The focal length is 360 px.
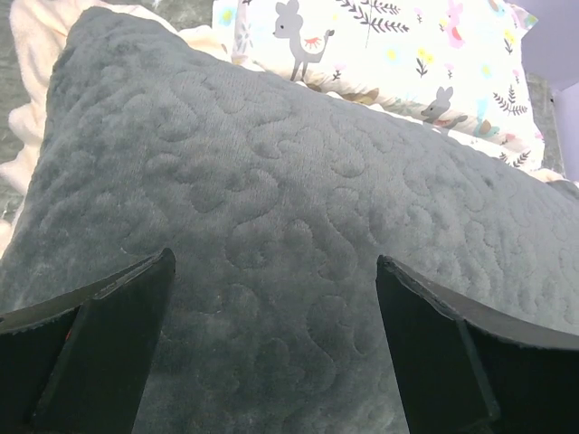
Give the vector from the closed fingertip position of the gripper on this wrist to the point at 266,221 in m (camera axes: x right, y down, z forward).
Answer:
(-0.005, -0.017, 0.034)

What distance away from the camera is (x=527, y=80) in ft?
2.379

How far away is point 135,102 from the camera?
185 millimetres

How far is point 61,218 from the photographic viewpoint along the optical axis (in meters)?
0.166

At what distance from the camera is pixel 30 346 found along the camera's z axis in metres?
0.068

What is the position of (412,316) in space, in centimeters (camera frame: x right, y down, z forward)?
(3.7, 2.9, 10.5)

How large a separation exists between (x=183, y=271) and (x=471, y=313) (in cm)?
12.2

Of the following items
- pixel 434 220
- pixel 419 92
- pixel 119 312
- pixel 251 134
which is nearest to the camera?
pixel 119 312

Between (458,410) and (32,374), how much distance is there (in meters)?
0.089

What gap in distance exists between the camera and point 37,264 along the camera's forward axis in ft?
0.538

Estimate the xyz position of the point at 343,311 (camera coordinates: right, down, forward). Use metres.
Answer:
(0.029, 0.049, 0.188)

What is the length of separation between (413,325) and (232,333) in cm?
9.1

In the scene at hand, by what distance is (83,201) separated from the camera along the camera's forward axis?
6.57 inches

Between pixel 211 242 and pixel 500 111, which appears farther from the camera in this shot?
pixel 500 111

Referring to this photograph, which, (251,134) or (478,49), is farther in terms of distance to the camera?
(478,49)

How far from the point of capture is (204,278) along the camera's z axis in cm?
16.7

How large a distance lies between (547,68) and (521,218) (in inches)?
25.63

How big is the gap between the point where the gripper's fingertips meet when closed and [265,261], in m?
0.031

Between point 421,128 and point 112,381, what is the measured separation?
27.2cm

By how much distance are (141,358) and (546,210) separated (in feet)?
1.125

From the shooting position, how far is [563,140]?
2.458 feet

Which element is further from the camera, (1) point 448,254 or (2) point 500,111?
(2) point 500,111

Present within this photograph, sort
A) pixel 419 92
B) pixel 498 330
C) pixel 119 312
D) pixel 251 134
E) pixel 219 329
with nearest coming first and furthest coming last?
pixel 498 330 < pixel 119 312 < pixel 219 329 < pixel 251 134 < pixel 419 92

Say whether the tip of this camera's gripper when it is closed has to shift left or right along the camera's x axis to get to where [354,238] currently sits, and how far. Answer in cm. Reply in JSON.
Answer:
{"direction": "right", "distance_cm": 4.3}

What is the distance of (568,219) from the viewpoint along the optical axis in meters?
0.324

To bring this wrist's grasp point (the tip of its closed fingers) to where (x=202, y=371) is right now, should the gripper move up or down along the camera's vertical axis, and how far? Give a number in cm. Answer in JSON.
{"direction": "down", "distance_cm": 5.0}

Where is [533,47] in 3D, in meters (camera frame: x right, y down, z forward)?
(0.475, -0.333, 0.679)
